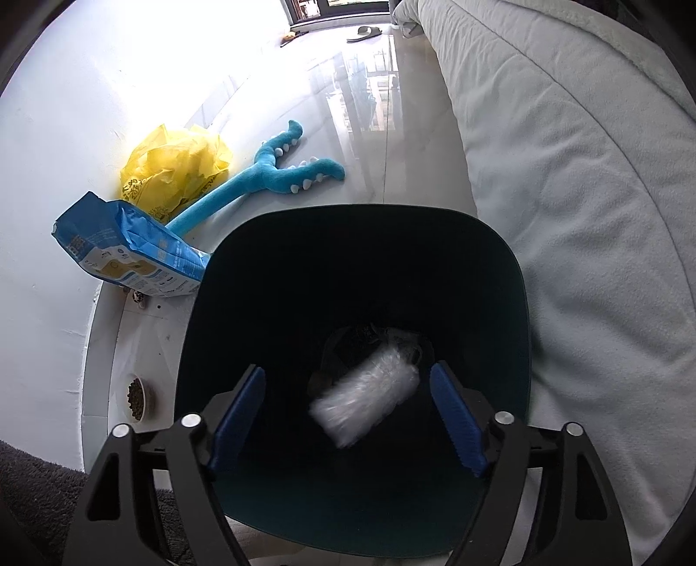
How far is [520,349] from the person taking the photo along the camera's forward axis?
130 mm

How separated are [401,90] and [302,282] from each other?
789mm

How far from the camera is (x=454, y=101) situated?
0.29 metres

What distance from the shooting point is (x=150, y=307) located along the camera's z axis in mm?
547

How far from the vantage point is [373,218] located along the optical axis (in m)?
0.17

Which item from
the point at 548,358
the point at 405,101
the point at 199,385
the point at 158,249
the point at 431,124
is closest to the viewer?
the point at 548,358

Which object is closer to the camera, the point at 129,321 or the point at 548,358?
the point at 548,358

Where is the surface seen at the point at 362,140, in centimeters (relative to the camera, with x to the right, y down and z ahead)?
(3.7, -38.6, 59.6)

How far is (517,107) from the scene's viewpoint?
0.422ft

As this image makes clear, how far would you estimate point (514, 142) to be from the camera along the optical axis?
5.72 inches

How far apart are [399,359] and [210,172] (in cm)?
62.5

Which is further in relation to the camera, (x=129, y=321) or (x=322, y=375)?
(x=129, y=321)

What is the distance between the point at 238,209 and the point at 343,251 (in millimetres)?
485

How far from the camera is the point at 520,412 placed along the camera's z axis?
115 mm

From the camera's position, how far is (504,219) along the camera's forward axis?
17.9 cm

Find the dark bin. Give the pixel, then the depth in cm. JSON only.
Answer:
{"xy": [357, 243], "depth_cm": 20.0}

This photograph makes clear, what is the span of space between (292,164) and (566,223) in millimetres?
635

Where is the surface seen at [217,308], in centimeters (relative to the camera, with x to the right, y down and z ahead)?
(-10.1, 1.2, 19.1)
